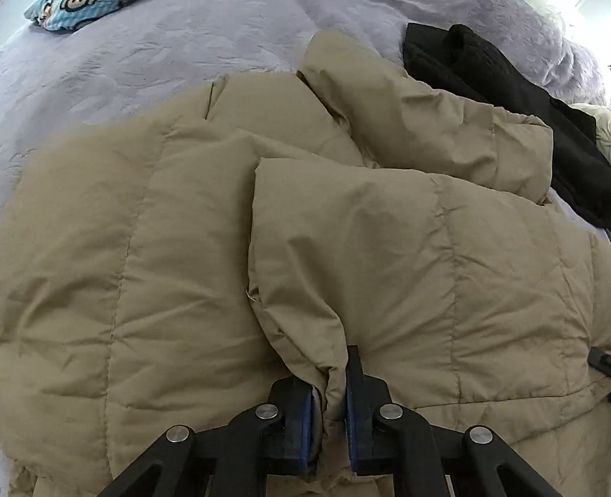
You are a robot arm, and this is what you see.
From where this photo was taken, how far away is point (185, 64)?
a. 2.7 inches
b. 4.8 inches
c. 14.8 inches
d. 8.4 inches
d
I want to know how far point (331, 353) is from the camera.
a. 12.6 inches
b. 23.4 inches
c. 6.8 inches
d. 3.6 inches
d
What depth would a depth sensor at the camera report for point (190, 328)?
a. 1.7 inches
b. 3.7 inches
c. 7.9 inches
d. 16.8 inches
b
How much farther from the camera is point (492, 177) than point (197, 202)?
a. 1.2 inches
b. 5.5 inches
c. 2.6 inches
d. 11.7 inches
c
What is the true 3D distance from point (416, 76) to point (533, 100)?
a. 2.8 inches
b. 1.5 inches
c. 5.1 inches
d. 9.4 inches
d
What's the distance to point (533, 100) from the camera position?
a. 7.8 inches
b. 19.0 inches
c. 12.2 inches
c
Tell me the distance from the viewpoint to point (416, 76).
a. 6.7 inches
b. 11.0 inches
b
